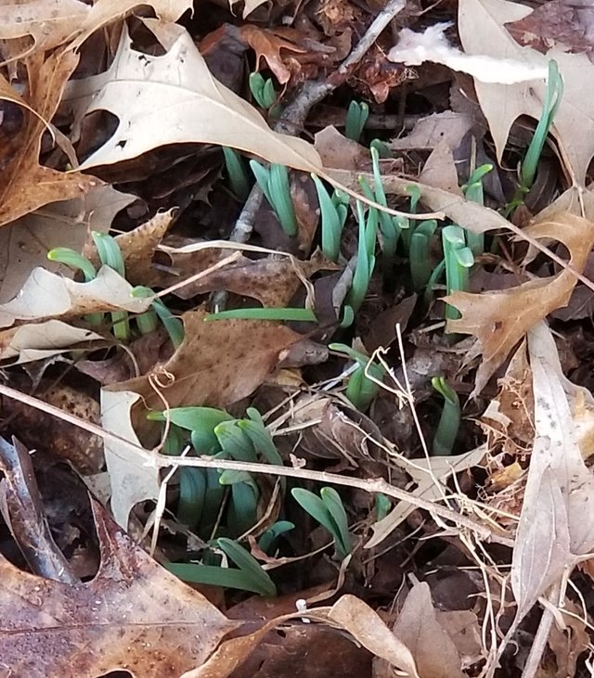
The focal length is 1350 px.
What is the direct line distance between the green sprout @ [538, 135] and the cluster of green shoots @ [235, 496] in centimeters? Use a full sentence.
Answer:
The segment joining the green sprout @ [538, 135] and the cluster of green shoots @ [235, 496] has a length of 20.6cm.
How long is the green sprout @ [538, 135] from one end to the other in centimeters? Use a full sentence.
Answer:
Based on the photo, the length of the green sprout @ [538, 135] is estimated at 7.1cm.
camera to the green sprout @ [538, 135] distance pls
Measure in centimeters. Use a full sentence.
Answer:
The green sprout @ [538, 135] lies at roughly 59.3cm from the camera.
